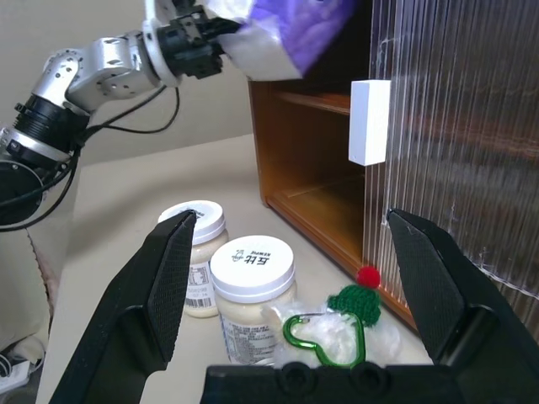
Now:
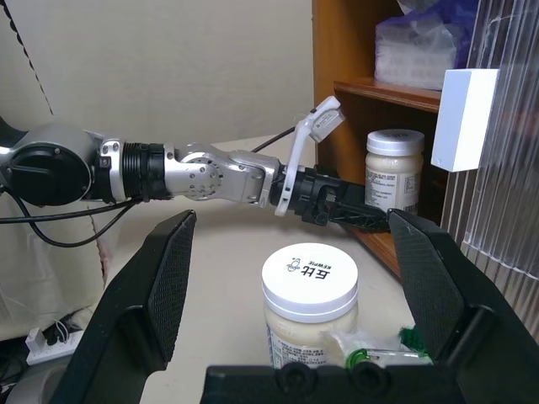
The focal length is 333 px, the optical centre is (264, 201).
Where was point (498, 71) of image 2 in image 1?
[390, 81]
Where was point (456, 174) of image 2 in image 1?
[371, 168]
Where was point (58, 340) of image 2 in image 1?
[1, 374]
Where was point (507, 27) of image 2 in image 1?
[392, 47]
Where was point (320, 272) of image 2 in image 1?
[261, 259]
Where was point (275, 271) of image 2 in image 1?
[222, 263]
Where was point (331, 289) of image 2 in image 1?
[271, 271]
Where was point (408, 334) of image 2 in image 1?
[333, 300]
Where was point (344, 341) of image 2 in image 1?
[281, 310]
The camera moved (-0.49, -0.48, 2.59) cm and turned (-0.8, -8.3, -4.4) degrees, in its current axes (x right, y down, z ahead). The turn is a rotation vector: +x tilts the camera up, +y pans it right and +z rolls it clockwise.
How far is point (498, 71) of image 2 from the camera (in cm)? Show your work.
In image 1: (390, 81)
Lens distortion: small
Corrected for the turn = (390, 81) rotated by (0.8, 8.3, 4.4) degrees = (460, 80)
Shift in x = 460 - 498 = -38 px
Pixels from centre = 460 - 264 = 196 px
Depth = (focal length * move right - pixels from centre * move ahead) / shift = (333 * (-0.49) - 196 * 2.59) / (-38) = (-163.17 - 507.64) / (-38) = -670.81 / (-38) = 17.7 cm
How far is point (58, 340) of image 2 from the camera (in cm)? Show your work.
In image 1: (1, 374)
Lens distortion: small
Corrected for the turn = (1, 374) rotated by (0.8, 8.3, 4.4) degrees = (62, 335)
Shift in y = 335 - 340 = -5 px, too small to triangulate
Estimated depth: about 111.9 cm
